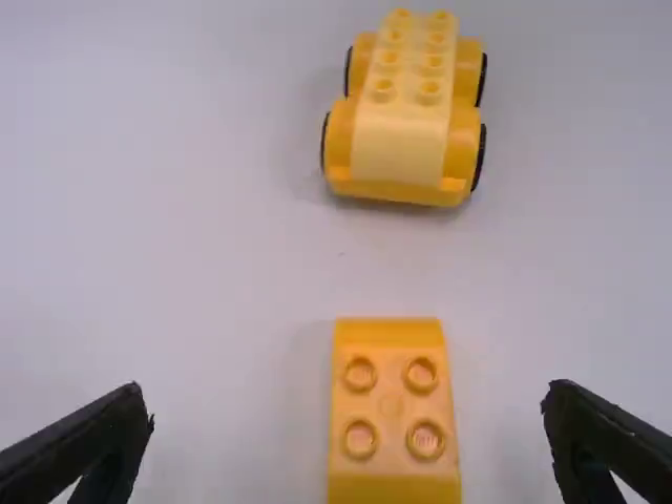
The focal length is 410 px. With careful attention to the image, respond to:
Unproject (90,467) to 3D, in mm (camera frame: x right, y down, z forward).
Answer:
(-47, 39, 75)

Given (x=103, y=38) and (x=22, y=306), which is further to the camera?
(x=103, y=38)

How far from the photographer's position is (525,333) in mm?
136

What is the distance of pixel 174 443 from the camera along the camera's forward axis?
0.403 ft

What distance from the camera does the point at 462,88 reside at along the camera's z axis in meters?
0.167

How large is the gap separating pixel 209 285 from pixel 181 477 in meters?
0.064

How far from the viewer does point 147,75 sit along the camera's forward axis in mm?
230

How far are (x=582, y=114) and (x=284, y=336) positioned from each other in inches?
6.72

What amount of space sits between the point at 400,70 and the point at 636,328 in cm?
12.1

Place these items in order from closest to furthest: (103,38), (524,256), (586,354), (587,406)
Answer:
(587,406)
(586,354)
(524,256)
(103,38)

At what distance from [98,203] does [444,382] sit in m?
0.163

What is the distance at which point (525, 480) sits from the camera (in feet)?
0.369

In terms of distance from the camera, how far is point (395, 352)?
108 millimetres

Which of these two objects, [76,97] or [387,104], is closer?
[387,104]

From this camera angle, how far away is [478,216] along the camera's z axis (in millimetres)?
163

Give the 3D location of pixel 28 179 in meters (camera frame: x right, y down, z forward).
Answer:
(-0.147, -0.036, 0.189)

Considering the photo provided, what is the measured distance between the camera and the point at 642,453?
64mm
